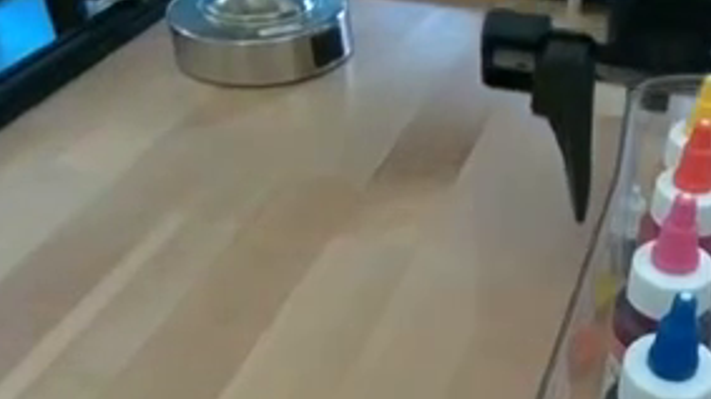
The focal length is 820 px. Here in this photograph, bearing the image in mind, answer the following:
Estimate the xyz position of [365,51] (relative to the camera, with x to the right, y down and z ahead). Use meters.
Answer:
(0.011, -0.111, 0.648)

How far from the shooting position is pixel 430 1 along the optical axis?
725mm

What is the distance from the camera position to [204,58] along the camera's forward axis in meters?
0.61

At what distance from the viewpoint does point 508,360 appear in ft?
1.18

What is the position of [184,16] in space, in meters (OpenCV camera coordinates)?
(-0.114, -0.126, 0.626)

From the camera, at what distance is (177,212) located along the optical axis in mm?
481

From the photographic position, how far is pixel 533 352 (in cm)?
36.2

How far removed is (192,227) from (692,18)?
28.2 centimetres

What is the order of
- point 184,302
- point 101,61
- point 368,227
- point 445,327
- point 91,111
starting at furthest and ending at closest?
1. point 101,61
2. point 91,111
3. point 368,227
4. point 184,302
5. point 445,327

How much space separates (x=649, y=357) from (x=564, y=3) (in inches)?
21.28

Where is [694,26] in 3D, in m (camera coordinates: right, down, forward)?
(0.164, -0.085, 0.384)

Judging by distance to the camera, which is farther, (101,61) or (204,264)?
(101,61)

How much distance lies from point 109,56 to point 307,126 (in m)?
0.19

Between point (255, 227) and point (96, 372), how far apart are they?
12.0cm

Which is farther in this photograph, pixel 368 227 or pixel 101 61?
pixel 101 61

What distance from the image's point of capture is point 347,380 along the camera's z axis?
1.183ft

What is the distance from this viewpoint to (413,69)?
0.61 metres

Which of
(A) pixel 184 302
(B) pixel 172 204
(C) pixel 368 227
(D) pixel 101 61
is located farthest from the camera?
(D) pixel 101 61

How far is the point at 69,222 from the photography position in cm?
48.2

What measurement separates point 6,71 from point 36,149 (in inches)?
3.24

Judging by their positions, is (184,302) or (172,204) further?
(172,204)

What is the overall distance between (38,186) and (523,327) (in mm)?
298

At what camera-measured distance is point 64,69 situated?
0.63 metres
